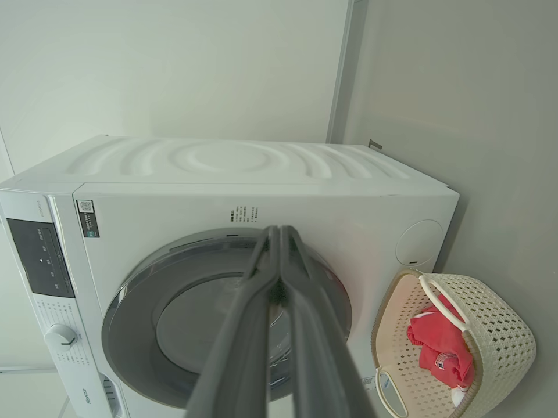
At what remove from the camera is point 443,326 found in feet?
1.492

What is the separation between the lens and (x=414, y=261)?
1.818 feet

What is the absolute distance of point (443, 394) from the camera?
536mm

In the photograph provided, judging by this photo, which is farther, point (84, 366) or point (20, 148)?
point (20, 148)

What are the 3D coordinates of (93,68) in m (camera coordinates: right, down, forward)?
(-0.527, -0.402, 0.777)

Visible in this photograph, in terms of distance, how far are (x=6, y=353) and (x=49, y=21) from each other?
4.135ft

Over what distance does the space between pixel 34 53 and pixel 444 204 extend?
42.24 inches

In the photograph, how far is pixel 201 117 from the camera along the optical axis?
902 millimetres

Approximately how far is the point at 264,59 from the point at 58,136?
676mm

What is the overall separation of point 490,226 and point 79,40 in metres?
1.066

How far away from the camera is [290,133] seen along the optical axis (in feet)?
3.244

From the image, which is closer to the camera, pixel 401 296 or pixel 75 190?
pixel 75 190

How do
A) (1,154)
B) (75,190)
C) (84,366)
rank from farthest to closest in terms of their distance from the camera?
(1,154) > (84,366) > (75,190)

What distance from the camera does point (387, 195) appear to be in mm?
478

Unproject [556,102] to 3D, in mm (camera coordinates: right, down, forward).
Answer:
(391, -150, 397)

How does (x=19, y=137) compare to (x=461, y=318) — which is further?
(x=19, y=137)

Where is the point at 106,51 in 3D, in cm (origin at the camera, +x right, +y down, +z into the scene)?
(-48.2, -43.9, 76.1)

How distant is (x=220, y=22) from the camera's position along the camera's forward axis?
793mm

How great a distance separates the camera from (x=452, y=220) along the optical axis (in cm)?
57.6

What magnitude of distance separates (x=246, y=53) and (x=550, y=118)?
739mm

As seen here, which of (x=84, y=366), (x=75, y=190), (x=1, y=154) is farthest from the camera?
(x=1, y=154)

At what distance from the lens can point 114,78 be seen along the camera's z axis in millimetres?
798

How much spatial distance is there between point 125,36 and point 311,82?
1.832 ft
